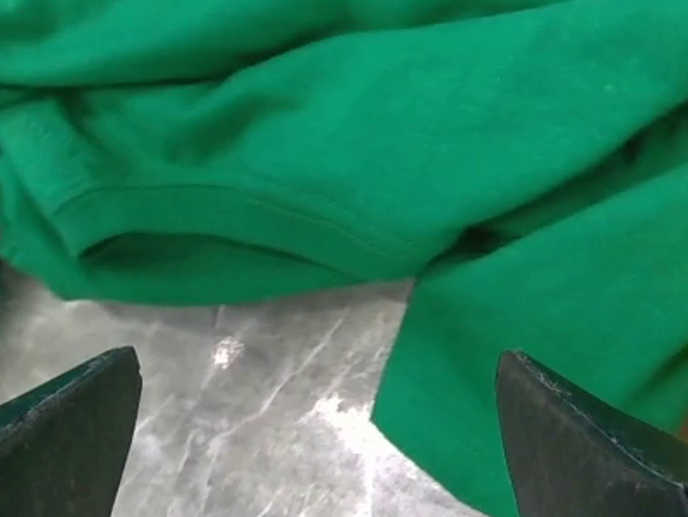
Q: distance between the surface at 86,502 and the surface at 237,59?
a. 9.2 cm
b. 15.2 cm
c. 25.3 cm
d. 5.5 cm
b
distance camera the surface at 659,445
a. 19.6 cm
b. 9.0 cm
b
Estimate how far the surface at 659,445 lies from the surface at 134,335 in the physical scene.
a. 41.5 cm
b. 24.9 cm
b
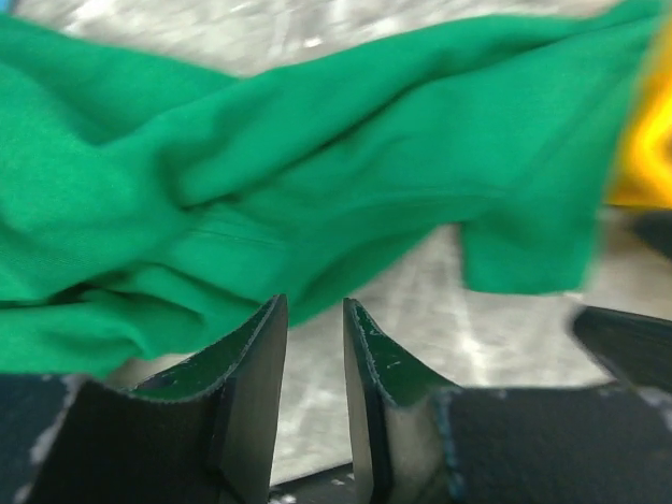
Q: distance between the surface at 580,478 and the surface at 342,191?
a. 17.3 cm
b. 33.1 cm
a
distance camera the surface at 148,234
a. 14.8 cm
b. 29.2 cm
a
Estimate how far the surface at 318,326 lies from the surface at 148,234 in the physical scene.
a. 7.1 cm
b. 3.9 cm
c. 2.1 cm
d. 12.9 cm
d
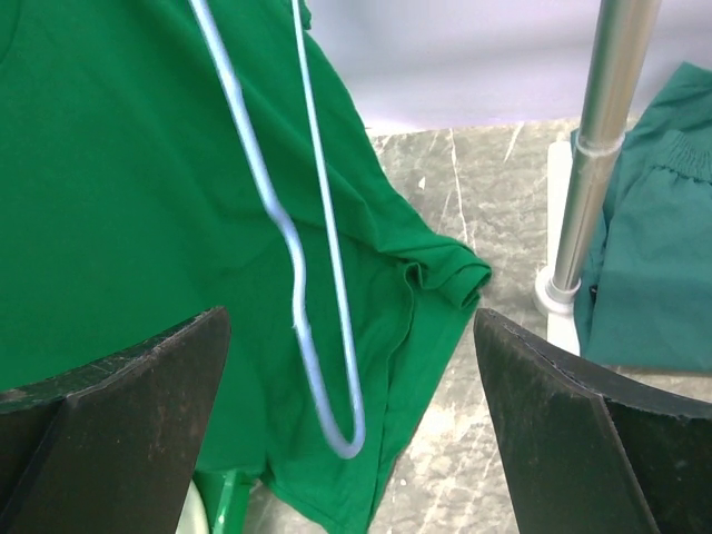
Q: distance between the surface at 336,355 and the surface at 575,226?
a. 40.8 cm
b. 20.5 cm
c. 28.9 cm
c
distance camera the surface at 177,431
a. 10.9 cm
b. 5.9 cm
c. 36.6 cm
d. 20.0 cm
a
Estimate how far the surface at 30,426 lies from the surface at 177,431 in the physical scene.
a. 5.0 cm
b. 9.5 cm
a
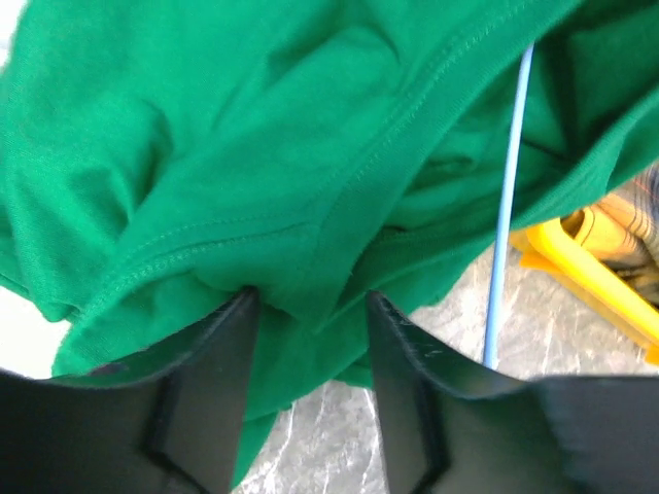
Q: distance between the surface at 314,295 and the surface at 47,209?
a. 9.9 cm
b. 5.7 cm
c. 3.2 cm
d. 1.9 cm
a
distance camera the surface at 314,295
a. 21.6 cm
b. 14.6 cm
b
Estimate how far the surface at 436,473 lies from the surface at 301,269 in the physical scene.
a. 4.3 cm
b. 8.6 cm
b
